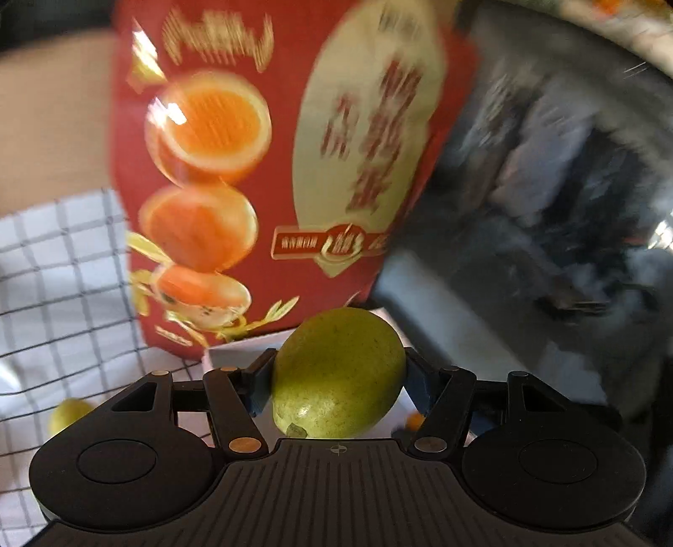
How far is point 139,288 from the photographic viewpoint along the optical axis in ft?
0.78

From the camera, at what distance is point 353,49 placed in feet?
0.53

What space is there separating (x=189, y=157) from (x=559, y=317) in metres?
0.41

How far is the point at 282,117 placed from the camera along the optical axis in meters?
0.17

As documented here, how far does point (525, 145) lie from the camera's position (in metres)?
0.21

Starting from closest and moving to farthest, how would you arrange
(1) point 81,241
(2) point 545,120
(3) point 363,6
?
1. (3) point 363,6
2. (2) point 545,120
3. (1) point 81,241

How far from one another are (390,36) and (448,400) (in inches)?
8.54

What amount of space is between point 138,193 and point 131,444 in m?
0.18

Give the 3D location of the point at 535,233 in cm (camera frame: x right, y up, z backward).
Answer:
(18.2, 4.0, -24.6)

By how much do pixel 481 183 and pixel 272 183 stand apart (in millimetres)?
255

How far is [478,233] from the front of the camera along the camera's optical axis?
1.066ft

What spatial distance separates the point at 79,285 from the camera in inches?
9.42

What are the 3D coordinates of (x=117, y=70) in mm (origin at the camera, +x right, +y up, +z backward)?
(-131, 123, -122)

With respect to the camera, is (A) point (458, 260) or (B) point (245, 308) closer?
(B) point (245, 308)

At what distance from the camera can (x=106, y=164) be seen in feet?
0.66

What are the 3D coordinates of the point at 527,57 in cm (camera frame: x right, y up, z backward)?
(23.3, 26.8, -25.9)

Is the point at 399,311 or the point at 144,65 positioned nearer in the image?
the point at 144,65

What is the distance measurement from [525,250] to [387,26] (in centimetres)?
24.2

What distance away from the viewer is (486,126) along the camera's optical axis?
13.34 inches

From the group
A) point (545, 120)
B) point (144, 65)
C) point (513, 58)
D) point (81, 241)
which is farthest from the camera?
point (513, 58)

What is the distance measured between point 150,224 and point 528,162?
0.987 ft

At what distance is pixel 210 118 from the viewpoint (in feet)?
0.52
